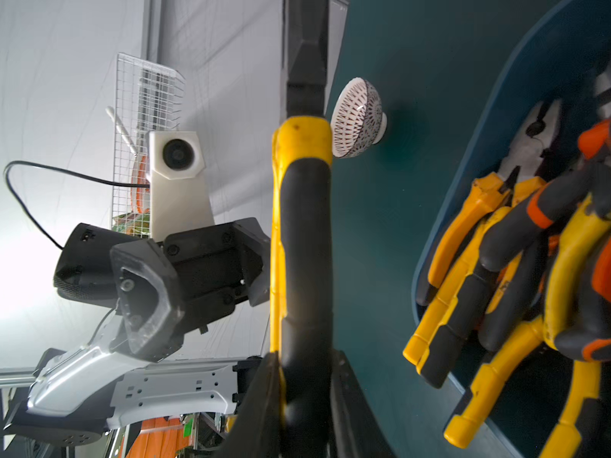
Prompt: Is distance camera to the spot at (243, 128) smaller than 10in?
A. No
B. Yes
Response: A

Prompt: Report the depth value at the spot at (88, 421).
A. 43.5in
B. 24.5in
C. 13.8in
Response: C

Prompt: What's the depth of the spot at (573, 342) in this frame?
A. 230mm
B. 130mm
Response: B

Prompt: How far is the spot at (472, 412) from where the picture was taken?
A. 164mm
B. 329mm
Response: A

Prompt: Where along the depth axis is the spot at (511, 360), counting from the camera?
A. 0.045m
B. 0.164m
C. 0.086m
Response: B

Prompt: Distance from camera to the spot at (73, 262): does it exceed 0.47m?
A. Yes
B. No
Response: B

